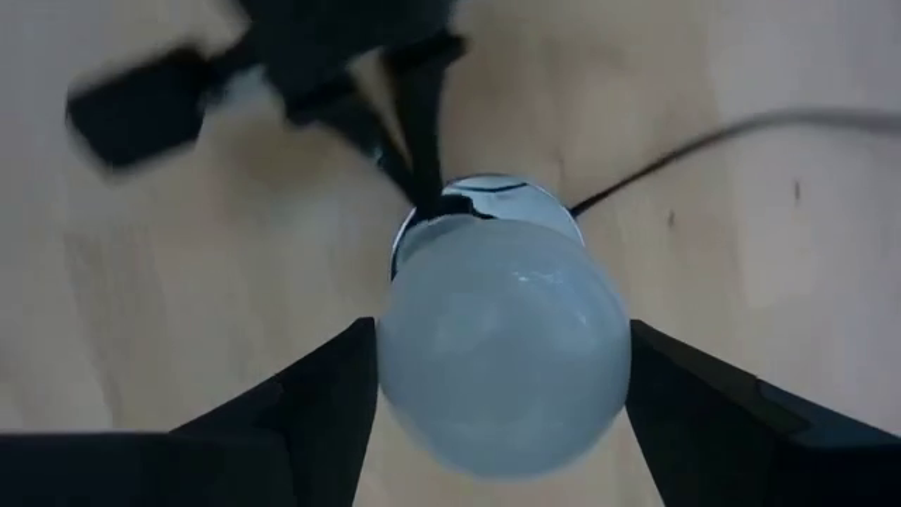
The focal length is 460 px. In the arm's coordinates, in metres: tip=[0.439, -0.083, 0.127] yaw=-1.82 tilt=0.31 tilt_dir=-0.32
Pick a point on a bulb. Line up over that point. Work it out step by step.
Bulb: at (501, 351)
Spot straight below the gripper: (498, 333)
Gap right in the picture: about -0.001 m
Gap up in the picture: about -0.001 m
Picture right, in the arm's axes = (cos(yaw), sin(yaw)) = (cos(-1.82), sin(-1.82)) = (-0.247, -0.969)
Picture up, in the arm's axes = (-sin(yaw), cos(yaw)) = (0.969, -0.247)
Move = gap right * picture right + gap up * picture up = -0.001 * (-0.247, -0.969) + (-0.001) * (0.969, -0.247) = (-0.001, 0.001) m
Goal = tip + move = (0.439, -0.083) + (-0.001, 0.001) = (0.438, -0.082) m
Distance to move = sqrt((-0.001)^2 + 0.001^2) = 0.001 m
Lined up before the move (within 0.02 m)? 0.001 < 0.02, so yes
